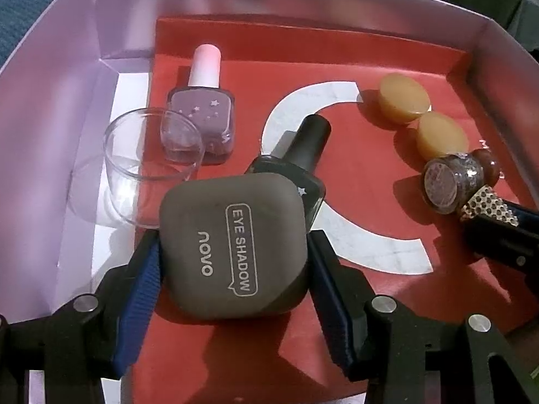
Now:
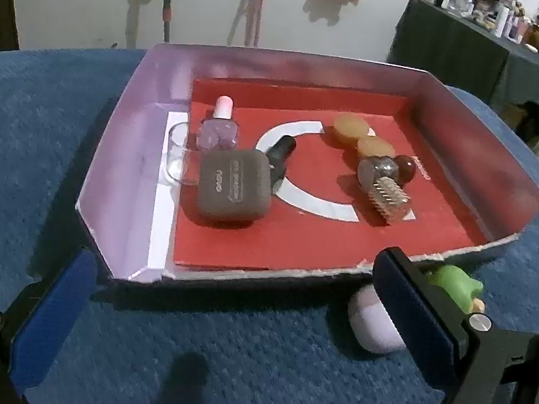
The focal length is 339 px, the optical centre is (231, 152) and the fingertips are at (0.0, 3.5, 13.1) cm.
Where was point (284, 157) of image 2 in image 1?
[315, 160]
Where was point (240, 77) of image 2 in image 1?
[230, 13]
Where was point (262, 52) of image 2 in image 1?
out of view
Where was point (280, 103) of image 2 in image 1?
[291, 53]
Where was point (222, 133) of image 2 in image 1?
[206, 118]
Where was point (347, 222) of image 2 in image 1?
[418, 277]
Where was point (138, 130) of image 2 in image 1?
[66, 112]
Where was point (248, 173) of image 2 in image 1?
[263, 230]
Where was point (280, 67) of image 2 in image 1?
out of view
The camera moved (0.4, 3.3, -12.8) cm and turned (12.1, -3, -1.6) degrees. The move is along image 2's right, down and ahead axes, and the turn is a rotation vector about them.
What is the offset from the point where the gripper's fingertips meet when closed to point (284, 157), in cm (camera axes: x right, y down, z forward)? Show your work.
In image 1: (315, 160)
Lens distortion: small
With the camera's turn undone = (315, 160) rotated by (-12.1, 3, 1.6) degrees = (336, 237)
Disparity in y = 237 - 157 = 80 px
Pixels from centre = 237 - 152 = 85 px
Depth = (focal length * move down - pixels from centre * move ahead) / disparity = (339 * 3.3 - 85 * (-12.8)) / 80 = (1118.7 - (-1088)) / 80 = 2206.7 / 80 = 27.6 cm
Right of the camera = (x - centre x) * depth / focal length = (284 - 231) * 27.6 / 339 = 4.3 cm
Down from the camera = (y - centre y) * depth / focal length = (157 - 152) * 27.6 / 339 = 0.4 cm
From the fingertips = (right, down, depth) - fingertips = (4.3, 0.4, 27.6) - (0.0, 3.5, 13.1) = (4.3, -3.1, 14.5) cm
Between the fingers? no
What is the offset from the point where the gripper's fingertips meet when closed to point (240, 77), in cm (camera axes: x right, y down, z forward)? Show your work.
In image 1: (230, 13)
Lens distortion: too large to triangulate
Depth by eye ≈ 34.5 cm
Right of the camera ≈ 0.9 cm
Down from the camera ≈ -7.8 cm
From the fingertips = (right, down, depth) - fingertips = (0.9, -7.8, 34.5) - (0.0, 3.5, 13.1) = (0.9, -11.3, 21.4) cm
Between the fingers? no
